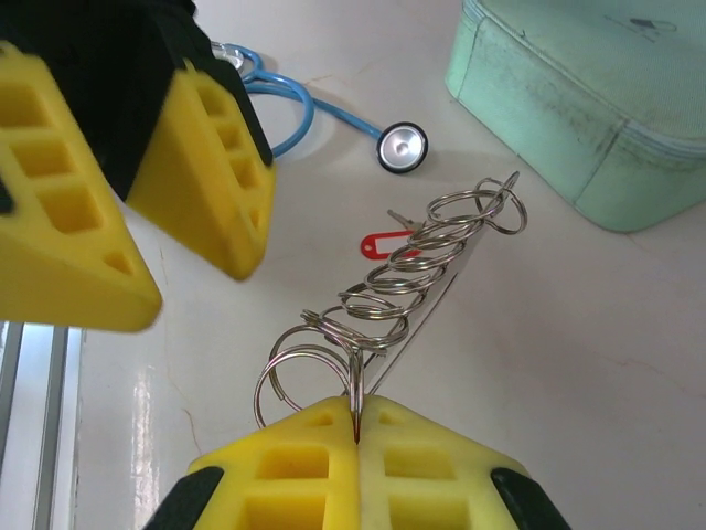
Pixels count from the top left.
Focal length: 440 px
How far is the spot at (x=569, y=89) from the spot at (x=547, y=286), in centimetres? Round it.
That's roughly 15 cm.
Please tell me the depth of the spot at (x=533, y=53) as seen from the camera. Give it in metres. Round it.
Depth: 0.34 m.
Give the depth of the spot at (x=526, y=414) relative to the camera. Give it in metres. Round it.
About 0.27 m.
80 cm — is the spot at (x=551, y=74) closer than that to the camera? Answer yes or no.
yes
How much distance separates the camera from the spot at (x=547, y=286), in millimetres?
Roughly 322 mm from the viewpoint.
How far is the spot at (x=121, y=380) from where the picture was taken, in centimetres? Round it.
I'd say 28 cm.
